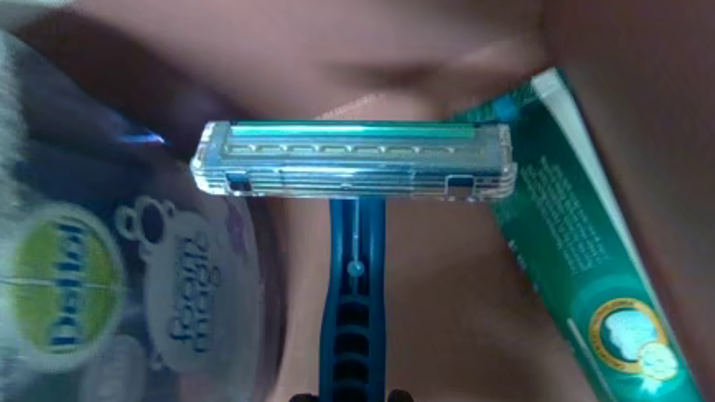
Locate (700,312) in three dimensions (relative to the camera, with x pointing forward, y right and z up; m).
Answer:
(0.109, 0.070, -0.023)

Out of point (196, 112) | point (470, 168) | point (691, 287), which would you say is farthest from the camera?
point (196, 112)

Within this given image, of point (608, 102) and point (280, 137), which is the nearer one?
point (280, 137)

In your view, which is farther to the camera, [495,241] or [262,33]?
[495,241]

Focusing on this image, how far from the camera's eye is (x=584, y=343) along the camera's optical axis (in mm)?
120

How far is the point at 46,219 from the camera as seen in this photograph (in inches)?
2.82

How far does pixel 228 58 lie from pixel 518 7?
0.074m

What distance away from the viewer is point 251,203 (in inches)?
5.73

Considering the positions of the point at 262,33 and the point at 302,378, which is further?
the point at 302,378

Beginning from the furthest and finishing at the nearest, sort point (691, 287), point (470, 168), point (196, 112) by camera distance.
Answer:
1. point (196, 112)
2. point (691, 287)
3. point (470, 168)

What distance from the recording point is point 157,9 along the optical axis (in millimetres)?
102

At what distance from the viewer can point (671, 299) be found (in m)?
0.116

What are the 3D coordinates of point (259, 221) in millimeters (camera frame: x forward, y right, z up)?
(147, -27, -6)

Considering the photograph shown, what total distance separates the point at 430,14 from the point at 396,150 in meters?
0.066

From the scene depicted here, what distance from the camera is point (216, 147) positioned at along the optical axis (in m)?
0.080

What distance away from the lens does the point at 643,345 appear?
112 mm

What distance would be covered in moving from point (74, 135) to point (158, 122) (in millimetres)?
57

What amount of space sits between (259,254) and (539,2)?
3.79 inches

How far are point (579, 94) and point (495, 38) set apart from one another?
0.098 feet

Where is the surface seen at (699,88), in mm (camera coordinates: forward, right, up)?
(81, 50, 16)

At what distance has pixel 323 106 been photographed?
16.0cm

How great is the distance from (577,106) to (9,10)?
0.124m

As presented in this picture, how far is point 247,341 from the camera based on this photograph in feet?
0.418
